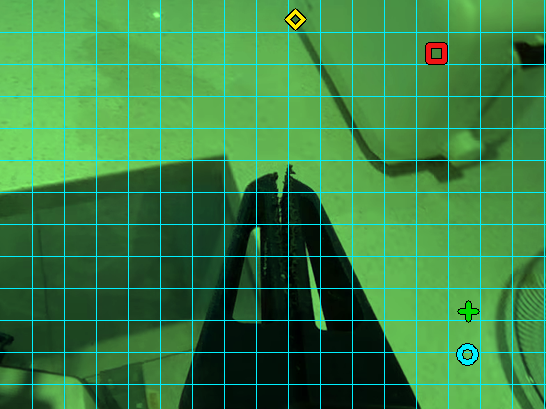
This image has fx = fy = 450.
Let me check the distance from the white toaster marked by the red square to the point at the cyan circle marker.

7.7 in

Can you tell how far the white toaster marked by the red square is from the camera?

12.0 in

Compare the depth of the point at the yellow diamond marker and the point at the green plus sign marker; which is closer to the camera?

the point at the green plus sign marker

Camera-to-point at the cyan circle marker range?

11.4 in

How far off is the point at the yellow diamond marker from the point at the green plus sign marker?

12.4 in

